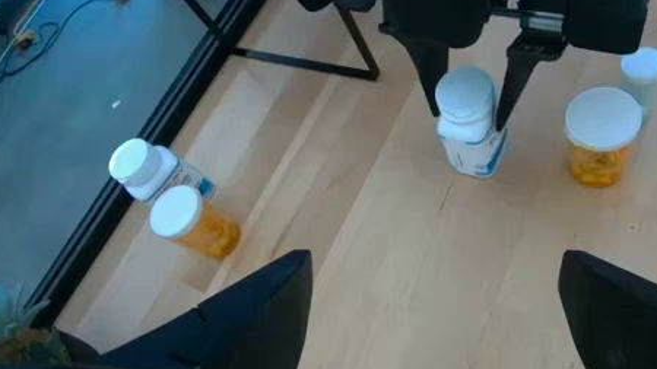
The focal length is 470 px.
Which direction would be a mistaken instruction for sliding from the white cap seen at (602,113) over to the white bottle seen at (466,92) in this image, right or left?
Right
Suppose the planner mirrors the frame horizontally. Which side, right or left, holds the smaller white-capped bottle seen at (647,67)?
Left
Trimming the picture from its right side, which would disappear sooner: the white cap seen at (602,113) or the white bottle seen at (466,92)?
The white cap
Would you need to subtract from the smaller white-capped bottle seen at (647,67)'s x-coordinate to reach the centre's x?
Yes
